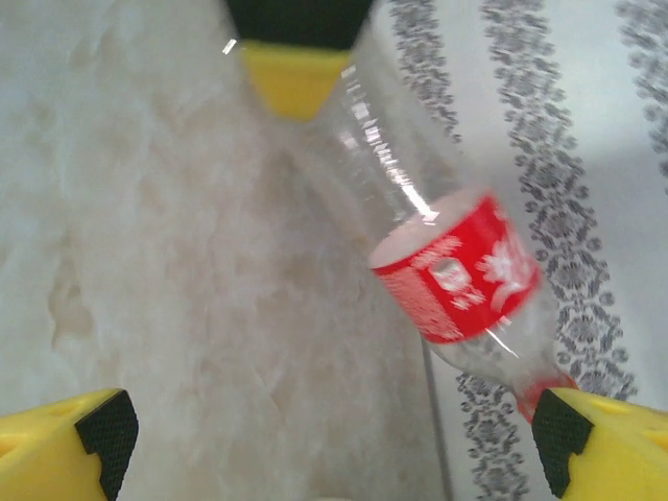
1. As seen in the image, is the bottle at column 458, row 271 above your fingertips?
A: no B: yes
B
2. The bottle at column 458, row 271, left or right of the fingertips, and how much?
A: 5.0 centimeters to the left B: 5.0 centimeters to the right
B
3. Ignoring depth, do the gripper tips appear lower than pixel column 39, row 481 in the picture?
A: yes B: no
B
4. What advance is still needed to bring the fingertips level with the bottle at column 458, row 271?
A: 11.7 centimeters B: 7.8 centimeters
B
